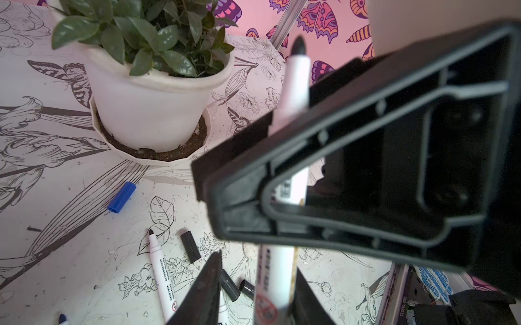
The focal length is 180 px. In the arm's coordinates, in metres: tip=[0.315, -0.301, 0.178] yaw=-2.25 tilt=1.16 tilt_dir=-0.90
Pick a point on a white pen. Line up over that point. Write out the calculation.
White pen: pixel (294, 84)
Going straight down, the gripper lands at: (248, 264)
Offset right in the image ~ -0.020 m (measured parallel to the ground, though from here the point appears right of the landing spot)
Offset up in the image ~ 0.036 m
Image right, in the arm's axes = (cos(yaw), sin(yaw)) = (cos(-2.25), sin(-2.25)) = (-0.628, -0.778)
Image up, in the arm's axes = (-sin(yaw), cos(yaw)) = (0.778, -0.628)
Move = offset right * image right + offset up * image up = -0.020 * (-0.628, -0.778) + 0.036 * (0.778, -0.628) = (0.041, -0.007) m
New position = tip + move = (0.315, -0.301) + (0.041, -0.007) = (0.356, -0.308) m
Length of the move = sqrt(0.041**2 + (-0.007)**2) = 0.042 m
Lined up before the move (within 0.02 m)? 0.042 >= 0.02, so no
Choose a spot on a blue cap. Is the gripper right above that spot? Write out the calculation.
Blue cap: pixel (121, 197)
Going straight down, the gripper lands at: (248, 264)
Offset right in the image ~ -0.090 m
Offset up in the image ~ 0.080 m
Image right, in the arm's axes = (cos(yaw), sin(yaw)) = (cos(-2.25), sin(-2.25)) = (-0.628, -0.778)
Image up, in the arm's axes = (-sin(yaw), cos(yaw)) = (0.778, -0.628)
Move = offset right * image right + offset up * image up = -0.090 * (-0.628, -0.778) + 0.080 * (0.778, -0.628) = (0.119, 0.020) m
New position = tip + move = (0.315, -0.301) + (0.119, 0.020) = (0.434, -0.281) m
Length of the move = sqrt(0.119**2 + 0.020**2) = 0.121 m
Lined up (within 0.02 m)? 0.121 >= 0.02, so no
